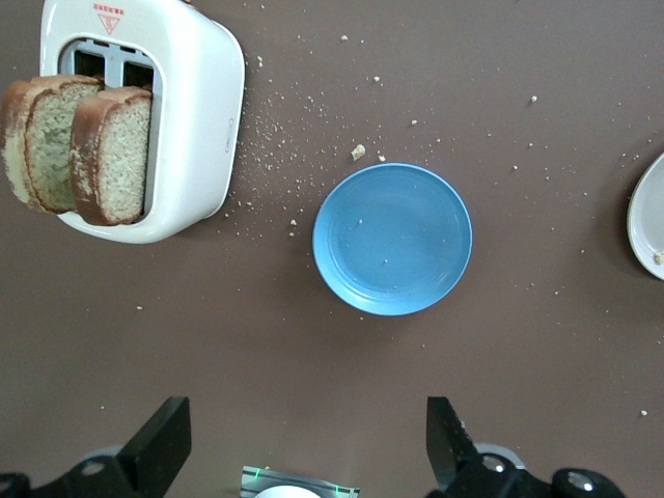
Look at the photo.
Suppose a check flags an error unless the toaster sits left of the gripper from the camera's view. Would the check pass?
=> Yes
From the camera's view, which way, left or right, would the gripper need to slide to meet the toaster?
=> Left
